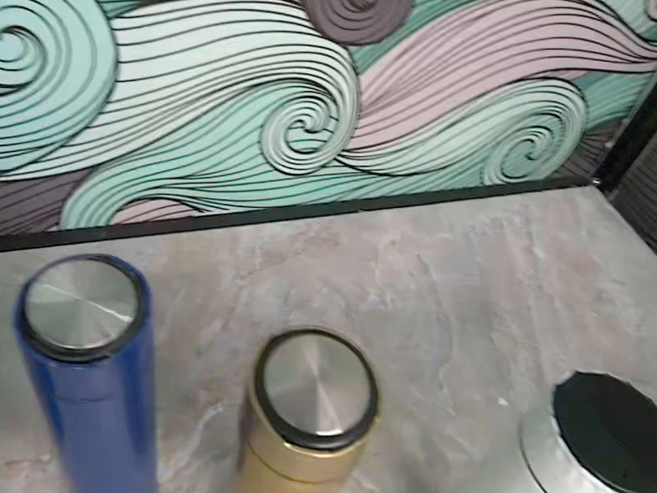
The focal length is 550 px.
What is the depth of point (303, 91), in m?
0.584
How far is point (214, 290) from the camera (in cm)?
56.2
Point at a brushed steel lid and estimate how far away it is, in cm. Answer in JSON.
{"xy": [79, 303], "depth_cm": 25.9}
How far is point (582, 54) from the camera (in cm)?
65.7
